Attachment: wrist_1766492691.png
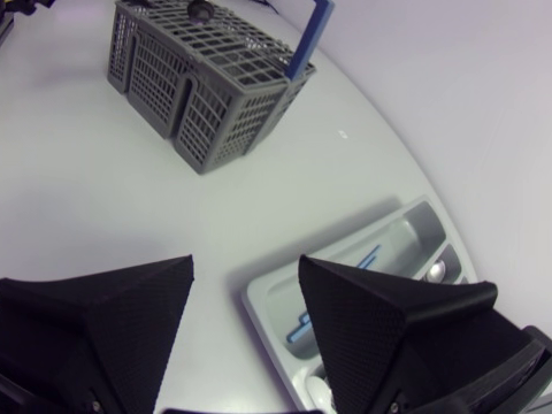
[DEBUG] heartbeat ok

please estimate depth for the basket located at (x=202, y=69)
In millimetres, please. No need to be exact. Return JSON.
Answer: {"answer_mm": 188}
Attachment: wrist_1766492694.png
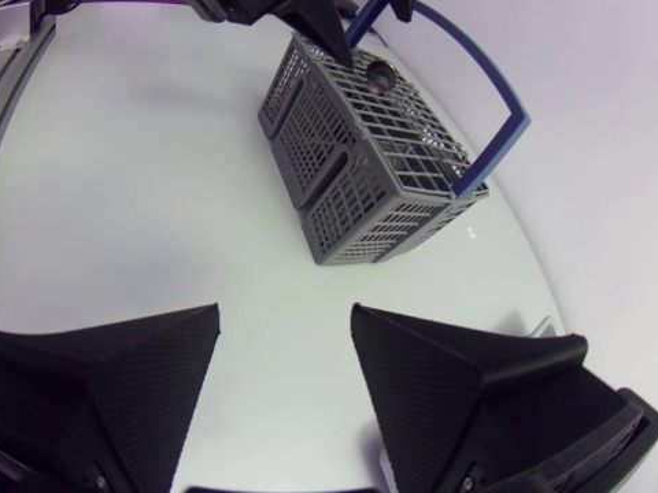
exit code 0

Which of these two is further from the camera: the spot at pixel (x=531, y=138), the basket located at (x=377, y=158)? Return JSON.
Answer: {"answer": "spot at pixel (x=531, y=138)"}
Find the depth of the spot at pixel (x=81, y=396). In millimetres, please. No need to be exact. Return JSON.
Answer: {"answer_mm": 37}
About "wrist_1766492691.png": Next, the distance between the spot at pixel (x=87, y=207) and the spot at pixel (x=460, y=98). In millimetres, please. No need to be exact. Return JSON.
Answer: {"answer_mm": 744}
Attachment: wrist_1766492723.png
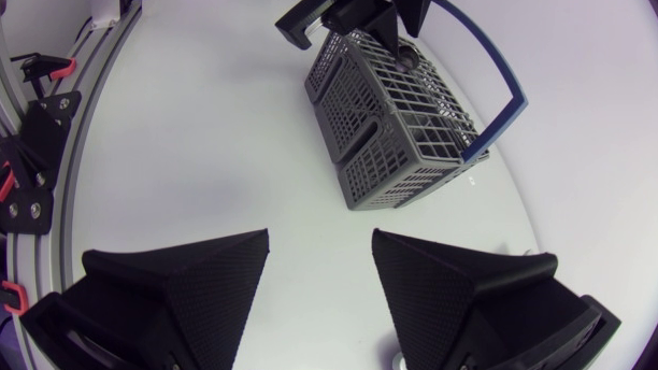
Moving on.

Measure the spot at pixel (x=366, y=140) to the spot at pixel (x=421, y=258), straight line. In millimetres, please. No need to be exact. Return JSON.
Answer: {"answer_mm": 194}
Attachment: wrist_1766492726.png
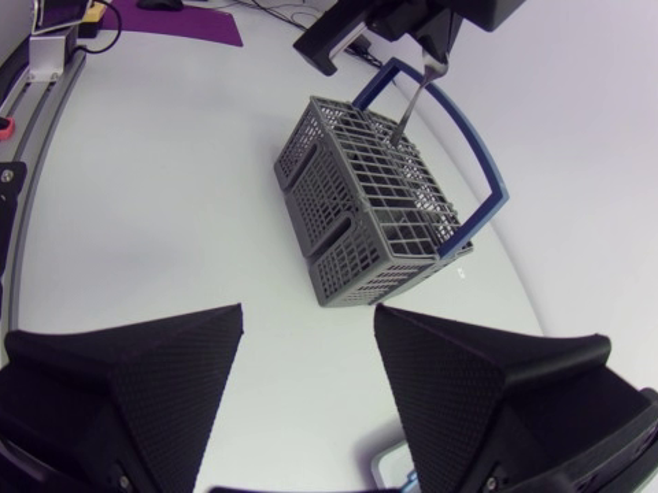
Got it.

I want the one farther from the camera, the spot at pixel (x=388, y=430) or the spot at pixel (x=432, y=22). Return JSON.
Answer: {"answer": "spot at pixel (x=388, y=430)"}
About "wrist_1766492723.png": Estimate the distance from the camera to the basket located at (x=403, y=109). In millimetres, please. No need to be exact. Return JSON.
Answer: {"answer_mm": 212}
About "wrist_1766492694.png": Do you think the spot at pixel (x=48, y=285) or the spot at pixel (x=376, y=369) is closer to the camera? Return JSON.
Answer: {"answer": "spot at pixel (x=376, y=369)"}
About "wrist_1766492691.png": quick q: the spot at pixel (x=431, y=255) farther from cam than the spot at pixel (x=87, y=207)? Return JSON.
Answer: {"answer": true}
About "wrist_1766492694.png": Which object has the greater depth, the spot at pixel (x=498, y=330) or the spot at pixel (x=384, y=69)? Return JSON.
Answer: {"answer": "spot at pixel (x=498, y=330)"}
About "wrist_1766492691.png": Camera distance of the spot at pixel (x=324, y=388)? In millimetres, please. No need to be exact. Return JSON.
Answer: {"answer_mm": 201}
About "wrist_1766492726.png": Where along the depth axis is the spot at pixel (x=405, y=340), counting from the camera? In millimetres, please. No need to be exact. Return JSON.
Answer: {"answer_mm": 86}
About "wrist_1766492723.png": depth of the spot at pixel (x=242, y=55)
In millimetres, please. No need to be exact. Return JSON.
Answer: {"answer_mm": 324}
